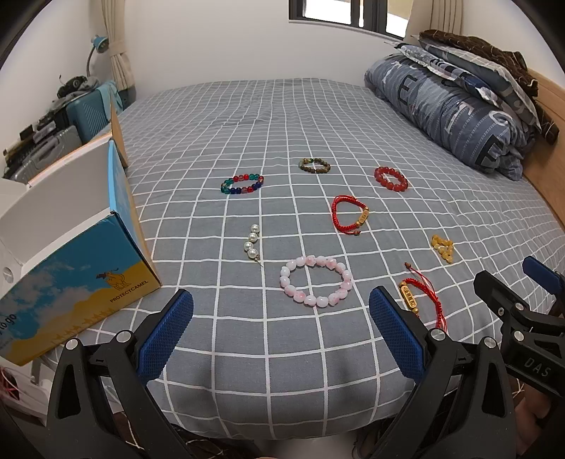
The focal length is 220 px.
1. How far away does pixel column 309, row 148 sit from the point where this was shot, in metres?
about 0.473 metres
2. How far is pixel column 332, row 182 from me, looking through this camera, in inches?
about 14.2 inches
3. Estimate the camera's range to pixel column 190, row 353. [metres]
about 0.165 metres
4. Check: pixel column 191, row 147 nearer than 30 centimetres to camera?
no
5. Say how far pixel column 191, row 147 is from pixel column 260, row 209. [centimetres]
about 32.5 centimetres
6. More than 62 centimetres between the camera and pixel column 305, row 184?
no
